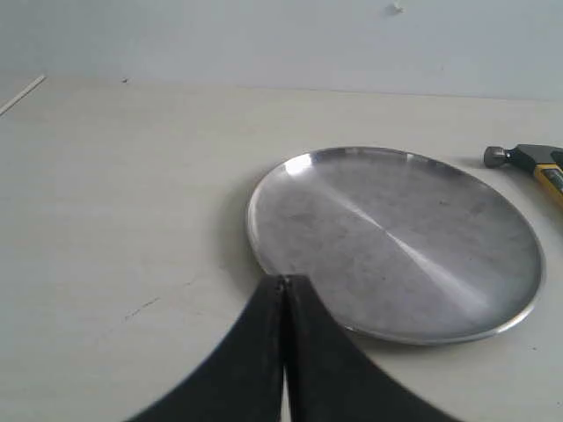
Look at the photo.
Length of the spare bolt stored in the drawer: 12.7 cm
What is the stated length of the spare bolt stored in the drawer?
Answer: 12.7 cm
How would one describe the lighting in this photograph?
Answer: Soft and fairly even.
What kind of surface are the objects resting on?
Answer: They are resting on a pale, light-coloured flat surface with some dark marks.
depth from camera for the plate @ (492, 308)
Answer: 33.4 cm
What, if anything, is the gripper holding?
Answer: The gripper does not appear to be holding anything.
